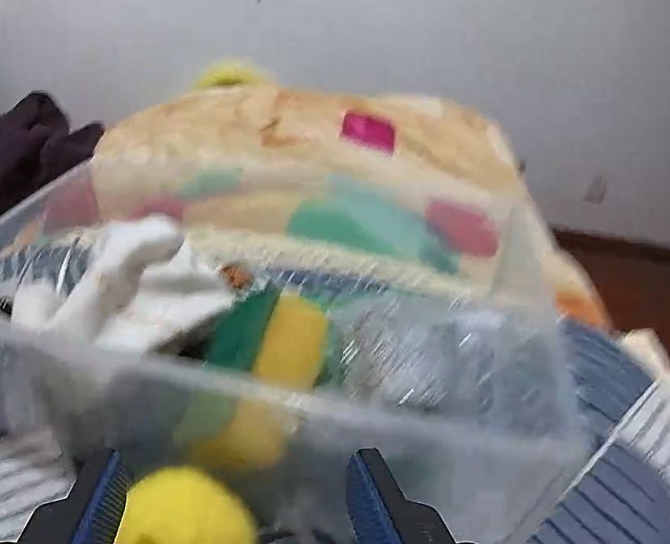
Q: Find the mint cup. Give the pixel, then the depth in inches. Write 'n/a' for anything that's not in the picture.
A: n/a
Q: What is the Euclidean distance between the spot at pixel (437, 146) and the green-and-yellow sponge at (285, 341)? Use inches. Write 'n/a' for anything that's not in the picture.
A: 25.8 inches
